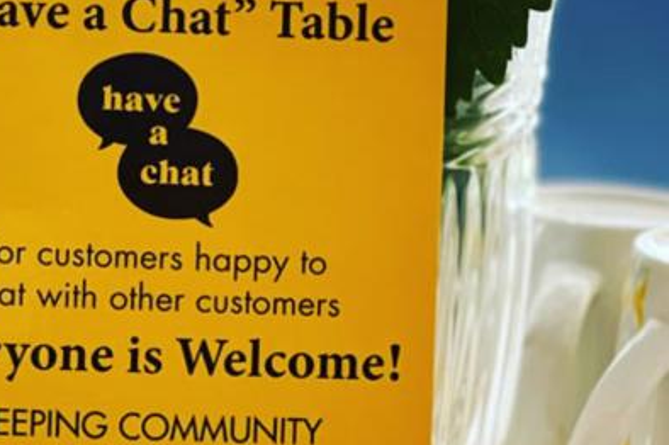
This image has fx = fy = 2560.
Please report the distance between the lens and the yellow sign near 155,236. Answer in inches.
27.8in
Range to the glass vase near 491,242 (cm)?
78.8cm
